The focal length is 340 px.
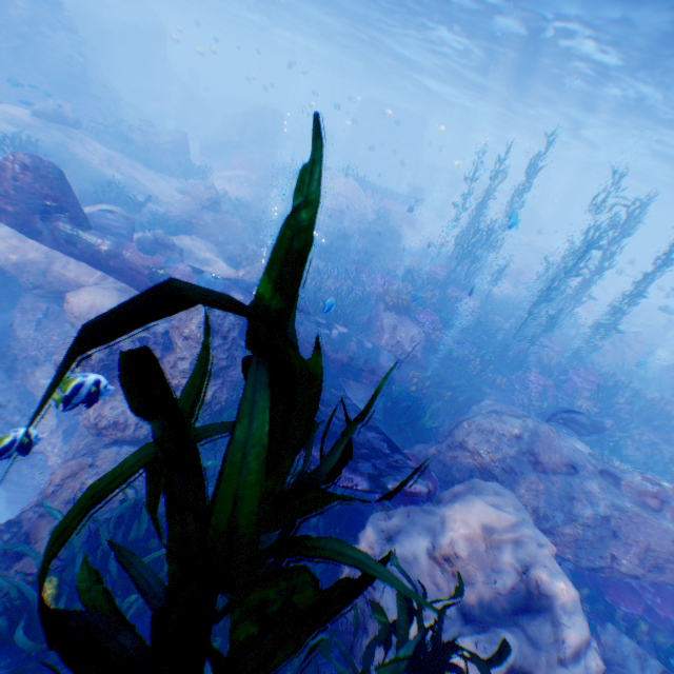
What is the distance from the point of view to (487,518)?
546cm

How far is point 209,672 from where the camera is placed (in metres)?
3.64

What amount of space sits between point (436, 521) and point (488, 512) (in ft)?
2.83

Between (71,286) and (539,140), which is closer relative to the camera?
(71,286)

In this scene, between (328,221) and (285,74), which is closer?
(328,221)

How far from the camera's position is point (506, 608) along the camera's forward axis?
486 cm

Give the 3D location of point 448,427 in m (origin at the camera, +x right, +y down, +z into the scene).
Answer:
(3.48, 2.82, 10.57)

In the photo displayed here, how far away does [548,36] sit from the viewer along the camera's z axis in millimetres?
15688

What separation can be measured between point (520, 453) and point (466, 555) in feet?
11.0

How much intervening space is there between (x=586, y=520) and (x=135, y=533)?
8247 mm

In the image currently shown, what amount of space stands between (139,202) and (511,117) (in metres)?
36.9

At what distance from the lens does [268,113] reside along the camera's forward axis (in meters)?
32.3

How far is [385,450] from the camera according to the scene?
5.50 metres

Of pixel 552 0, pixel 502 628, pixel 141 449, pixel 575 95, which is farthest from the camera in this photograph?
pixel 575 95

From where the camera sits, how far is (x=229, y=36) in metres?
52.7

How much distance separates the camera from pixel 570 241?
50.8 ft

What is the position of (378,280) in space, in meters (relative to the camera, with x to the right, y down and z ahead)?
(1.88, -2.55, 15.27)

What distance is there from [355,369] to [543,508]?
5.53 metres

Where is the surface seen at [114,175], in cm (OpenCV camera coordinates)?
(-984, -714, 1488)

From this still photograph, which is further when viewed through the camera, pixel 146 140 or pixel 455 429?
pixel 146 140

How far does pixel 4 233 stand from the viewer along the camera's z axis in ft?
32.9

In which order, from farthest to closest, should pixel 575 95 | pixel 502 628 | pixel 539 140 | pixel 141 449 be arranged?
1. pixel 539 140
2. pixel 575 95
3. pixel 502 628
4. pixel 141 449

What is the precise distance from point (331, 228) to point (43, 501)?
19.9m
